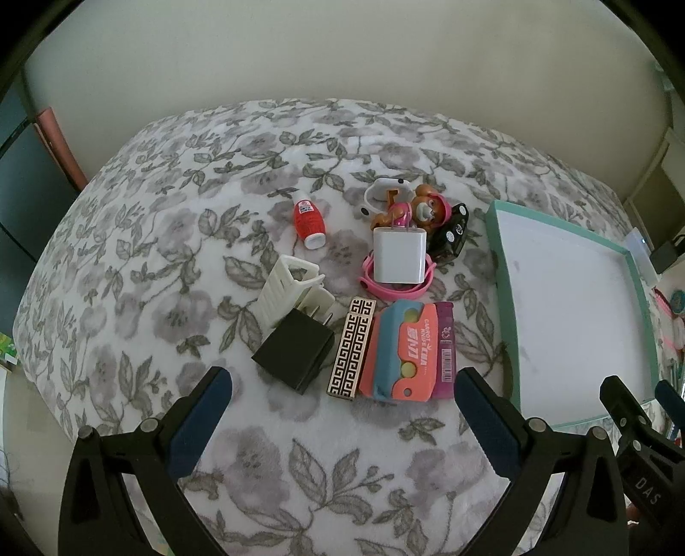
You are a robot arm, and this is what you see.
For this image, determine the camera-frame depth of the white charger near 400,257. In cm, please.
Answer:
Roughly 19.8 cm from the viewpoint.
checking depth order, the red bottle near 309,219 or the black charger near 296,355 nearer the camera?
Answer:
That would be the black charger.
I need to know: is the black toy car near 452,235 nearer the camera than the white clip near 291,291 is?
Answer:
no
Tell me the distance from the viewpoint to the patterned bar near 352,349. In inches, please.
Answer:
About 7.4 in.
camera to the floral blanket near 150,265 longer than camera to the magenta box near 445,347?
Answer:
yes
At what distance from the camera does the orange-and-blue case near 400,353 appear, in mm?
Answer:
Maybe 160 mm.
